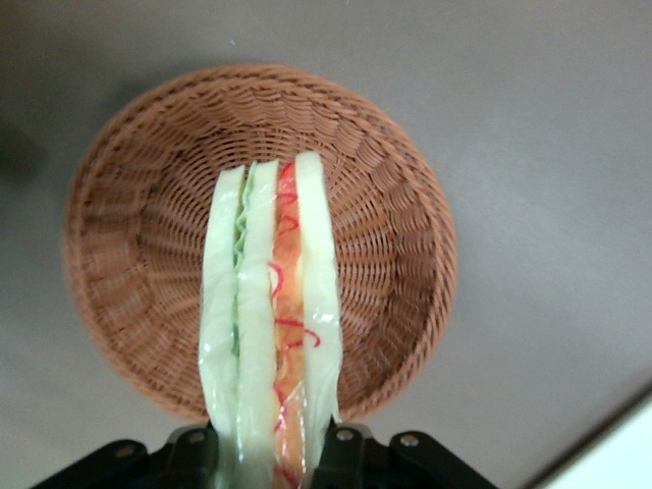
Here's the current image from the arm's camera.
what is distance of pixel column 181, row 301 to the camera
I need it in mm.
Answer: 348 millimetres
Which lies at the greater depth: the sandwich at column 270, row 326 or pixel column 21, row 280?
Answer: pixel column 21, row 280
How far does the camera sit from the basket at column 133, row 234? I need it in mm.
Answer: 331 millimetres
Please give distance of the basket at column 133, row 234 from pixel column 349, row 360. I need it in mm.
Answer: 216 millimetres
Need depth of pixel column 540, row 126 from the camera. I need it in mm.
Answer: 311 millimetres
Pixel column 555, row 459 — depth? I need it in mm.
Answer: 400 millimetres
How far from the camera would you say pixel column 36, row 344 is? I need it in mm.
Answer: 383 millimetres
